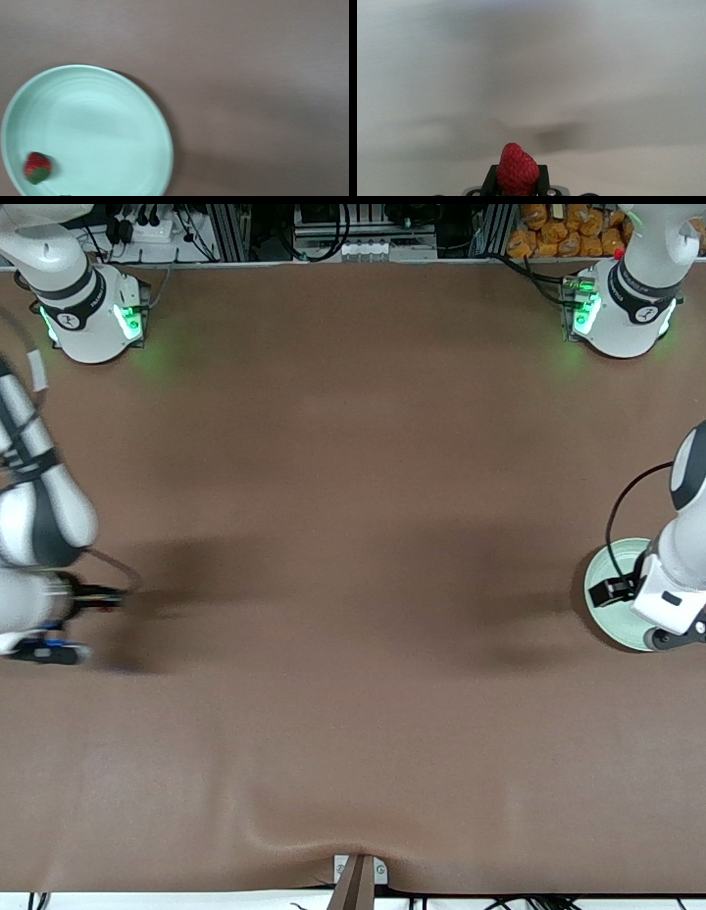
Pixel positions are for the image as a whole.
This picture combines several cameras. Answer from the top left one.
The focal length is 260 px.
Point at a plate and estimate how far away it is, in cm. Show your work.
Pixel: (99, 142)
Edges: (6, 109), (168, 182)
Apparent size = √((168 - 6)² + (182 - 109)²) = 178 px
Actual size ≈ 20.1 cm
Distance from the camera = focal length × actual size / apparent size = 260 × 20.1 / 178 = 29.4 cm
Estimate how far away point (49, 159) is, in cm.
32.2
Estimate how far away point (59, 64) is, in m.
0.301
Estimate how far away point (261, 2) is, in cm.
26.8
